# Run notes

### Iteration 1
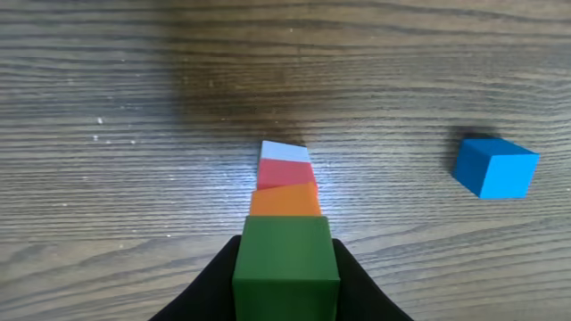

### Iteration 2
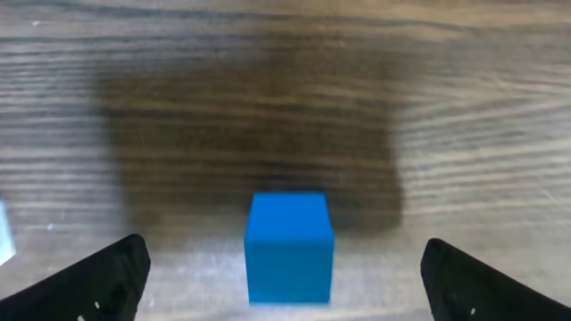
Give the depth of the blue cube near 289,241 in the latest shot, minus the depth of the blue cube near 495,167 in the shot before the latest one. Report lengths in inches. -2.7 inches
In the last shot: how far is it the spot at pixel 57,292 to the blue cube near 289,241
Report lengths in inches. Around 2.2 inches

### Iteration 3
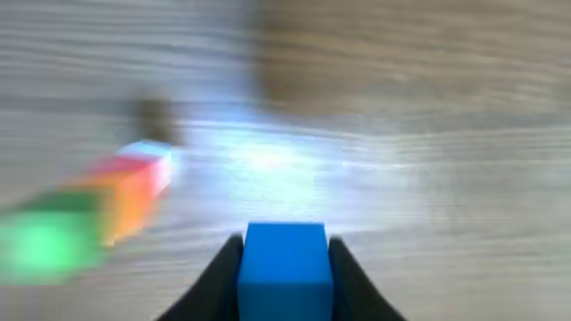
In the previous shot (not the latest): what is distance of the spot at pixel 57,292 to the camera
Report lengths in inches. Around 2.6 inches
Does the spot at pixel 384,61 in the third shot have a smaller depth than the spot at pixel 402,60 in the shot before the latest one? No
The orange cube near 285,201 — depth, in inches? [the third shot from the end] Around 4.3 inches
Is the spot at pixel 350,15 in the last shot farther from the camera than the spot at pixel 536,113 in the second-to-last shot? Yes
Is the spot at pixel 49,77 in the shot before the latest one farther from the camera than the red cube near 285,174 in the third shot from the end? No
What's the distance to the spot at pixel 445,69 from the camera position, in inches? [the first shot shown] Around 6.2 inches
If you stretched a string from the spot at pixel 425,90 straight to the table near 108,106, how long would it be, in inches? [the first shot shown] Around 6.8 inches
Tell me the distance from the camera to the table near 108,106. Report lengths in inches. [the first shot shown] Around 6.2 inches
